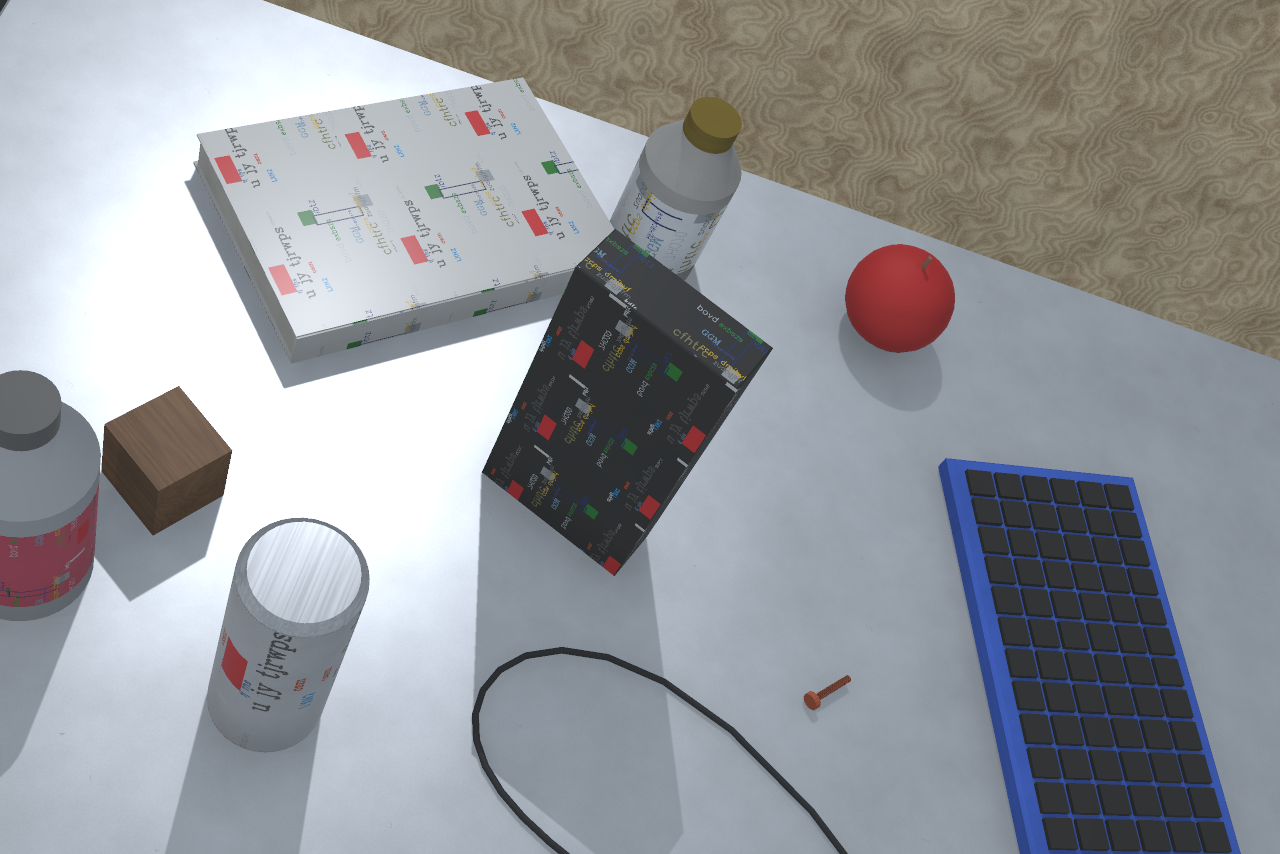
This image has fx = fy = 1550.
What is the distance between the can at pixel column 285, row 632 and the box at pixel column 621, row 400, measured point to point, in millimetres? Number only.
Answer: 198
Range to the box at pixel column 621, row 400, in millimetres? Number only.
Answer: 723
How far is the can at pixel column 285, row 632 from where the picture was taken, in millimetres? Number only.
Answer: 605
Need depth of the block at pixel column 165, row 459 from the camera. In millimetres, please. Number only.
Answer: 725
